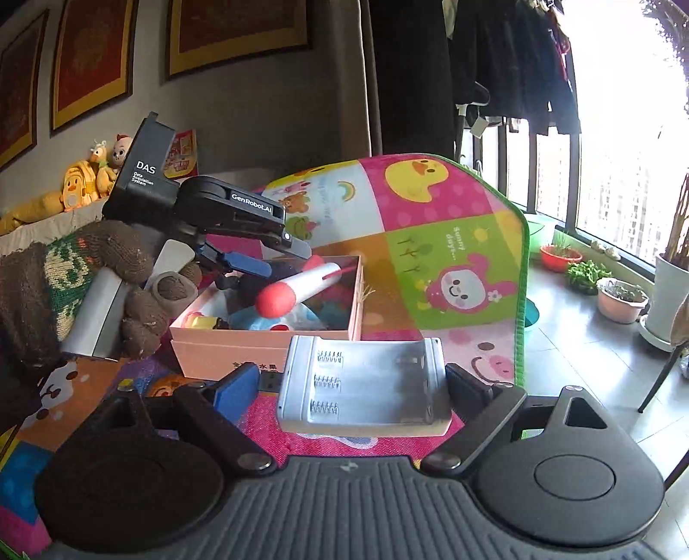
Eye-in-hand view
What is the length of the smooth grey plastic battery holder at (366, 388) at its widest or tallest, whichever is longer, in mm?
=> I'd guess 66mm.
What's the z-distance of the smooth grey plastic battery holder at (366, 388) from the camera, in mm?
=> Somewhere near 123mm.
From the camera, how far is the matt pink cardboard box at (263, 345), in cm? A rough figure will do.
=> Approximately 29cm.
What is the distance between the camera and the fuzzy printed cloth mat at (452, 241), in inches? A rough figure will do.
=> The camera is 19in from the fuzzy printed cloth mat at (452, 241).
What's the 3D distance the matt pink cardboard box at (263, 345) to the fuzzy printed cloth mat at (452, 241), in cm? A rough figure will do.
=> It's about 34cm.
